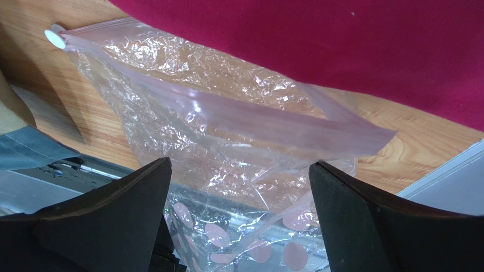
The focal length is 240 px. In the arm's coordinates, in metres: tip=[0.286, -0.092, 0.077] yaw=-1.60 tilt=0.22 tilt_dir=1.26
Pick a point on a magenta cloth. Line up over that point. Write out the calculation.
Magenta cloth: at (390, 49)
Going straight down, the gripper lands at: (255, 99)
Gap right in the image ≈ 0.064 m
Gap up in the image ≈ 0.069 m
Image right, in the arm's axes = (cos(yaw), sin(yaw)) = (cos(-1.60), sin(-1.60)) = (-0.029, -1.000)
Image up, in the arm's axes = (-sin(yaw), cos(yaw)) = (1.000, -0.029)
Move = gap right · image right + gap up · image up = 0.064 · (-0.029, -1.000) + 0.069 · (1.000, -0.029) = (0.067, -0.066) m
Target = tip + move = (0.286, -0.092) + (0.067, -0.066) = (0.353, -0.158) m
Distance to move = √(0.067² + (-0.066)²) = 0.094 m
Lined up before the move (within 0.02 m)? 0.094 ≥ 0.02, so no
